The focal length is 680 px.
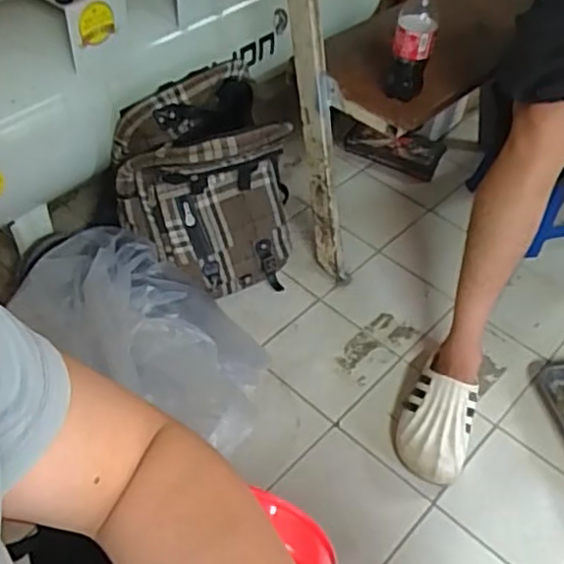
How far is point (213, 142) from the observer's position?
101.5 cm

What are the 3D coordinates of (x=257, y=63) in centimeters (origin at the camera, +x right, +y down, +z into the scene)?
(-4.6, -42.1, 129.9)

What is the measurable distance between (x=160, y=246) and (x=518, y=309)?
0.69 metres

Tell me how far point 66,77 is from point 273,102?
0.70 m

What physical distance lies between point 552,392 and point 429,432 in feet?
0.92

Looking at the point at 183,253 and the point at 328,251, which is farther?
the point at 328,251

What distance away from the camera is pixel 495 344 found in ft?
4.22

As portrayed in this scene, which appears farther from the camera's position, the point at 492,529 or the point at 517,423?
the point at 517,423

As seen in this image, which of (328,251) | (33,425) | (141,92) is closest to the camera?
(33,425)

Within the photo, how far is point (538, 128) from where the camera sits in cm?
93.4

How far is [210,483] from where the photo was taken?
0.36m

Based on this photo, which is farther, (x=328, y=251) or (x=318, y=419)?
(x=328, y=251)

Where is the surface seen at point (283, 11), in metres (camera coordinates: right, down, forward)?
(0.003, -0.490, 1.222)

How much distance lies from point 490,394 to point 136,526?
96.1 centimetres

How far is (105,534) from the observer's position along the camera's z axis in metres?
0.38

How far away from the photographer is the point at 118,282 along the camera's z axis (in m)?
1.02

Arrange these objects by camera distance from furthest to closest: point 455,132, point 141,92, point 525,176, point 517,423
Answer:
point 455,132 → point 517,423 → point 141,92 → point 525,176

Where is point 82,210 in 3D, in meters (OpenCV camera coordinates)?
(-0.402, -0.143, 1.351)

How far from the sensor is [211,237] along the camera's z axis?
47.27 inches

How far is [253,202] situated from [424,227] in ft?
1.42

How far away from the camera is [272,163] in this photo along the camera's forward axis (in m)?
1.24

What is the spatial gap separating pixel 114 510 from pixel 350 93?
33.91 inches

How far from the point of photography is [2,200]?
1.01m
